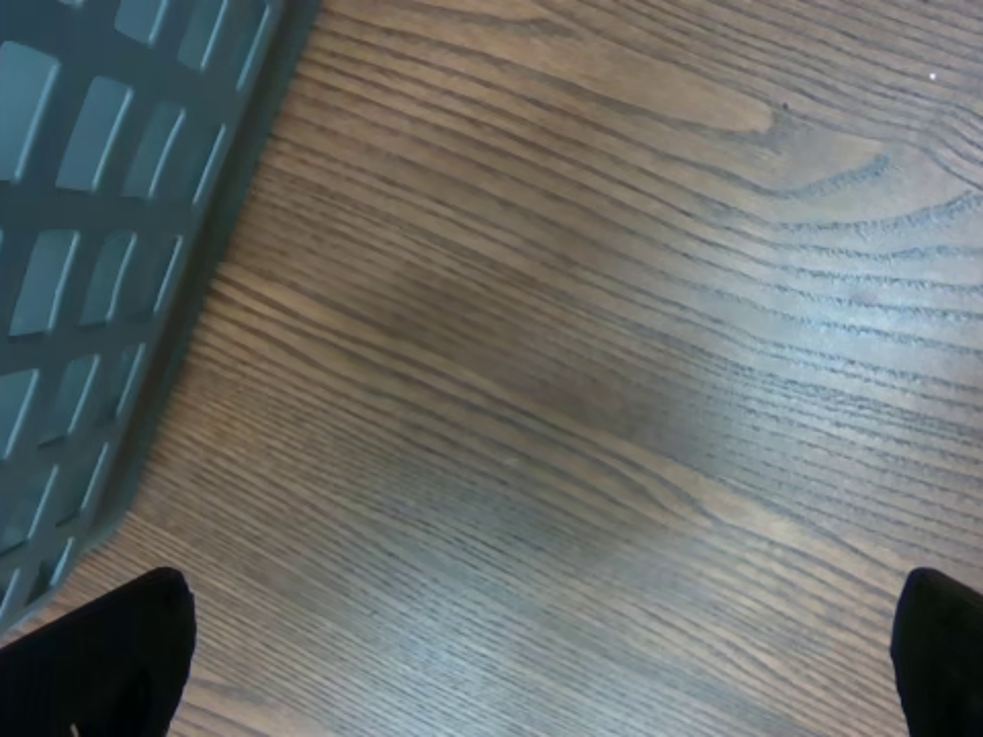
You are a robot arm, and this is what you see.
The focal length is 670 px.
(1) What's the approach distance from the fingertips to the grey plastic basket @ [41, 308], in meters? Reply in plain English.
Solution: Measured along the approach axis, the fingertips are short of the grey plastic basket @ [41, 308] by 0.078 m.
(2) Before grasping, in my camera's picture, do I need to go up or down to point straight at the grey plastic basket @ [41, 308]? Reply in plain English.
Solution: Judging by the wrist camera, the tool tip reaches alignment with the grey plastic basket @ [41, 308] by moving up.
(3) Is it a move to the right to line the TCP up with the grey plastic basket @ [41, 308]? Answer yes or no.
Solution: No
